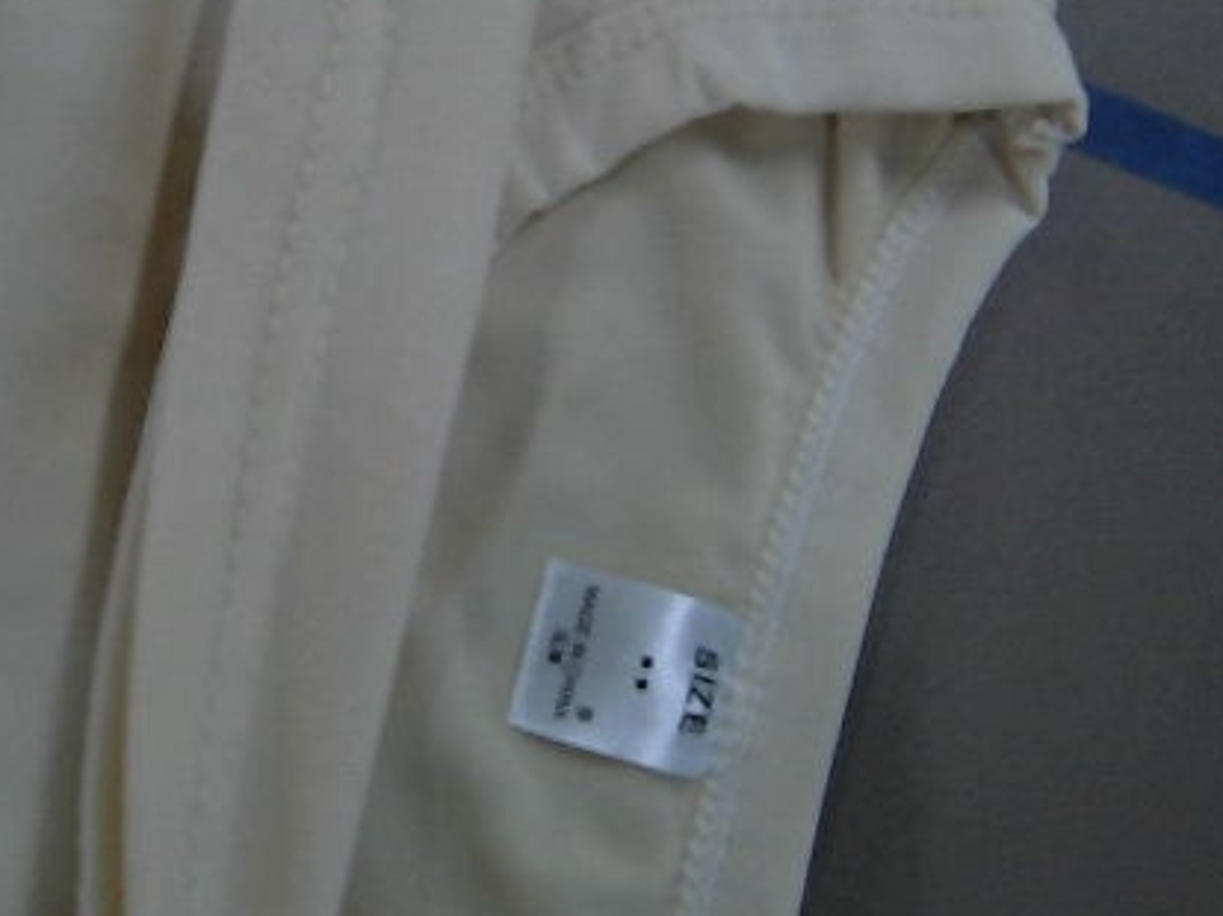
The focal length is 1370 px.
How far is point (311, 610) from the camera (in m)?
0.148
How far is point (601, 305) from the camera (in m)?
0.169
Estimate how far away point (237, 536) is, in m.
0.147
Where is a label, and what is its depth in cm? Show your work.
Location: (627, 660)
Opposite edges: (526, 643), (723, 696)
Size in pixels = √((723 - 526)² + (696 - 643)²) = 204 px
Actual size ≈ 2.5 cm
Distance from the camera = focal length · actual size / size in pixels = 1370 · 2.5 / 204 = 16.8 cm
